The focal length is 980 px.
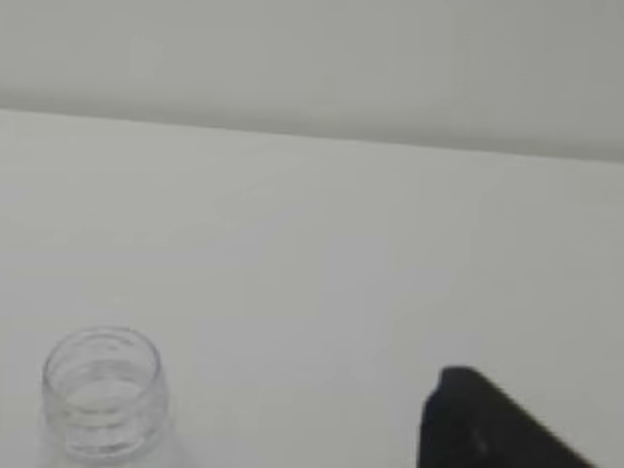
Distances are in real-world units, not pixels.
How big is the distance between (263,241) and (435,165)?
0.422 ft

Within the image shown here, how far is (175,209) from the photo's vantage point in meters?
0.55

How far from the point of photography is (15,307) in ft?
1.55

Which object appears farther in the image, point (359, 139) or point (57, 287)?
point (359, 139)

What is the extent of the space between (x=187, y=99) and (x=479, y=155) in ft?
0.61

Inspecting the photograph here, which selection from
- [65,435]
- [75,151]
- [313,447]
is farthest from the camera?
[75,151]

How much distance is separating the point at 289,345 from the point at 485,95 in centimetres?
23.1

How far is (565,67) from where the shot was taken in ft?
1.96

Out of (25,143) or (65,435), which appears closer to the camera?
(65,435)

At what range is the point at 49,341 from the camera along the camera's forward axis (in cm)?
45.6

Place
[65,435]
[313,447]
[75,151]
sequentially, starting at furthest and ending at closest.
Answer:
[75,151] > [313,447] > [65,435]

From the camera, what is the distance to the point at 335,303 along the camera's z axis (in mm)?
494

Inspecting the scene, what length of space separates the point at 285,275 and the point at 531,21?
0.695 ft

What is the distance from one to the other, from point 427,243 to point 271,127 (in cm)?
15.3

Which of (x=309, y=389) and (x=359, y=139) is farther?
(x=359, y=139)

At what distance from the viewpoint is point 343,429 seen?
0.43 metres

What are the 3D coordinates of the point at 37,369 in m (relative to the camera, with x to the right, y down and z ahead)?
(-0.126, 0.062, 0.442)

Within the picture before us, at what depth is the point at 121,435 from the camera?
0.22 m

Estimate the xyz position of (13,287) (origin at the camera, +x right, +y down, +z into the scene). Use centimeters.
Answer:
(-15.1, 2.7, 48.5)

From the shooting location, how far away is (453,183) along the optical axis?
58.3 centimetres

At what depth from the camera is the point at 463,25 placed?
58.4cm

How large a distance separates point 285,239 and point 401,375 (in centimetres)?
11.0

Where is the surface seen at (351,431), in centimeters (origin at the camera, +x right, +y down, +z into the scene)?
(1.6, 8.4, 43.0)
